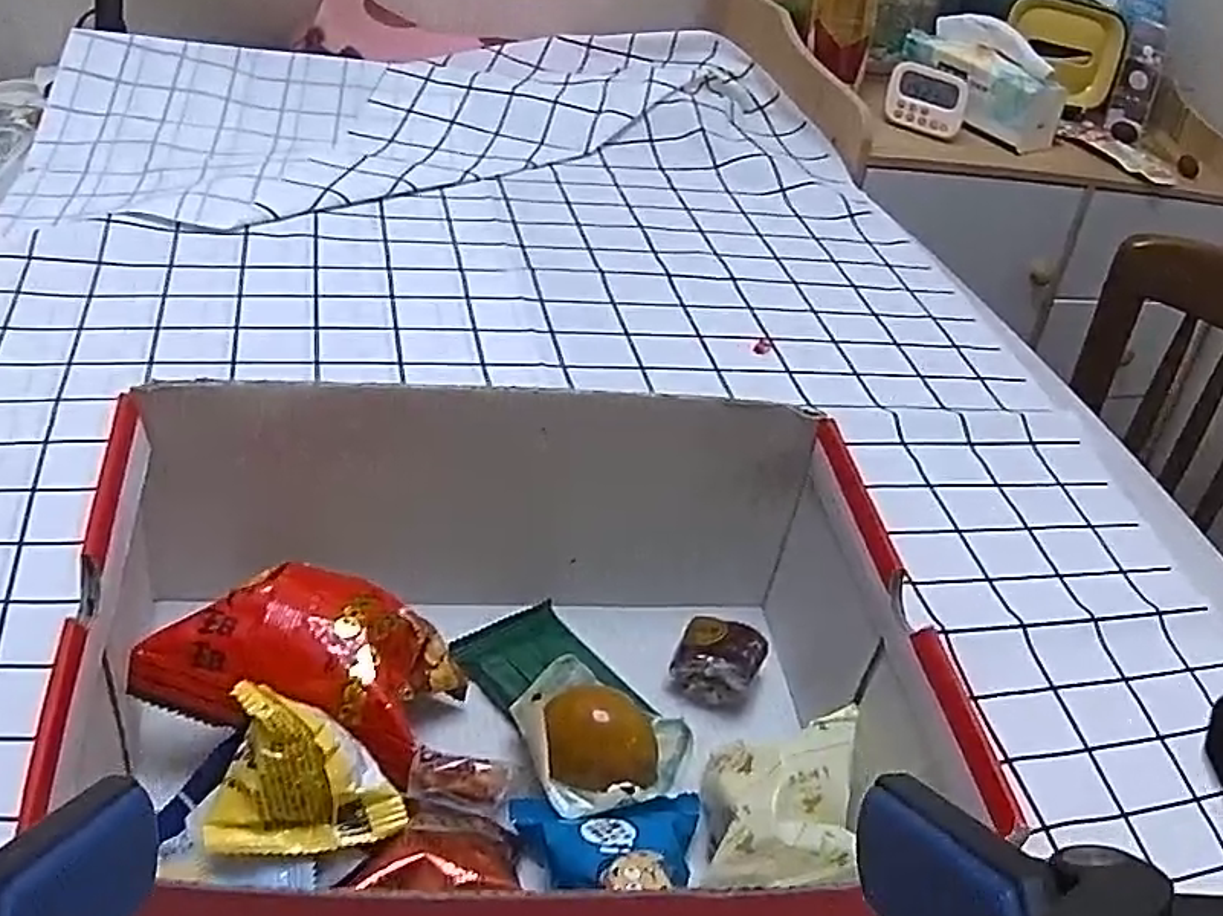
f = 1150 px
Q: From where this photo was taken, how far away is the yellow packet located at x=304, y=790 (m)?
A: About 0.333 m.
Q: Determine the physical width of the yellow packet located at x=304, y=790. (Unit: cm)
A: About 5.7 cm.
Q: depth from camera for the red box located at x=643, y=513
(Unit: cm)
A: About 47.9 cm.
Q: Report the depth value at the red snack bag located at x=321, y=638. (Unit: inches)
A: About 15.2 in.
